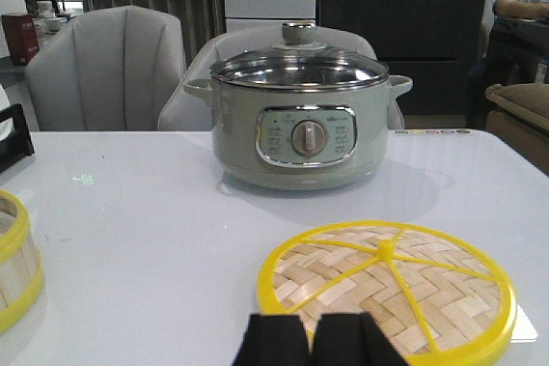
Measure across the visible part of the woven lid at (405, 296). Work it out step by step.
Physical size: about 21.4 cm
Edge pixels: (278, 247), (509, 337)
Size in the image = sqrt((509 - 278)^2 + (337 - 247)^2) = 248 px
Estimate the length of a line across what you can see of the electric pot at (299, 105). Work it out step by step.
Physical size: about 25.6 cm
Edge pixels: (211, 66), (381, 159)
Size in the image = sqrt((381 - 211)^2 + (159 - 66)^2) = 194 px
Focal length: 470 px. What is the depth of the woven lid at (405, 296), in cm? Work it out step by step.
Depth = focal length * physical size / size in the image = 470 * 21.4 / 248 = 40.6 cm
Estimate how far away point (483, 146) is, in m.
0.808
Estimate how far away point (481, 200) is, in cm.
61.6
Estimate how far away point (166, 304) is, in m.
0.416
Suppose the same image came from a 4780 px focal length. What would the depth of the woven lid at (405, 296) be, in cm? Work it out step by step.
Depth = focal length * physical size / size in the image = 4780 * 21.4 / 248 = 412.5 cm
